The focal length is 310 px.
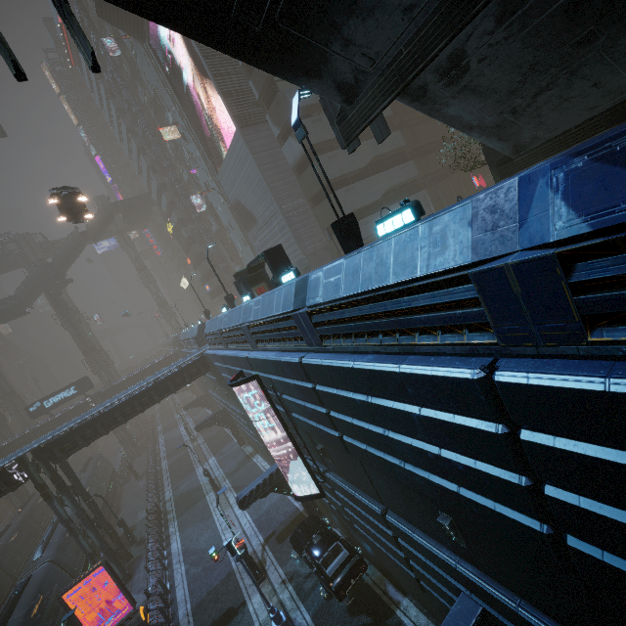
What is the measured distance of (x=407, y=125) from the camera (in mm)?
33000

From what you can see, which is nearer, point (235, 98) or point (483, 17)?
point (483, 17)

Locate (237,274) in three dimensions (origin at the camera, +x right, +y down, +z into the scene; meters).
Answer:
(-4.91, -2.50, 20.27)

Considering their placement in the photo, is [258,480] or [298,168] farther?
[298,168]

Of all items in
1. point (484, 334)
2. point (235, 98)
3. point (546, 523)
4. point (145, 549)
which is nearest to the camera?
point (484, 334)

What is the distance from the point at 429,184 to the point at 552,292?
1361 inches

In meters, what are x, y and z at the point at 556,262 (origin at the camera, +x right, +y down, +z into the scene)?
(2.61, -0.54, 3.36)

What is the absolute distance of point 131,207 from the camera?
55.5m

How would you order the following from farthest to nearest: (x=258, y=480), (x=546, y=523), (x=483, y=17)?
(x=258, y=480), (x=483, y=17), (x=546, y=523)

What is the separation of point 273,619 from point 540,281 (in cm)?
1845

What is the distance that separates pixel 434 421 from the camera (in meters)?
5.67

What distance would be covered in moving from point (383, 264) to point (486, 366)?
2.47 m

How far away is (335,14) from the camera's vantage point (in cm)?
577

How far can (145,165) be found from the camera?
161 ft

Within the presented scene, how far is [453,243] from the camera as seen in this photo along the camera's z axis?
4.53 m

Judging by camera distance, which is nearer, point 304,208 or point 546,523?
point 546,523

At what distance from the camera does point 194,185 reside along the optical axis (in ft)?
148

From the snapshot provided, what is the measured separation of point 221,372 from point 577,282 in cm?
2286

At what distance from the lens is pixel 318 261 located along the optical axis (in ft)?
94.5

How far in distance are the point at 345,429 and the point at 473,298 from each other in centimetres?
613

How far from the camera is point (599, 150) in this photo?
312 centimetres

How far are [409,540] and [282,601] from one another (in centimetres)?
1091

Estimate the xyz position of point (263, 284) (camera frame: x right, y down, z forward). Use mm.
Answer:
(-3080, -1799, 19516)
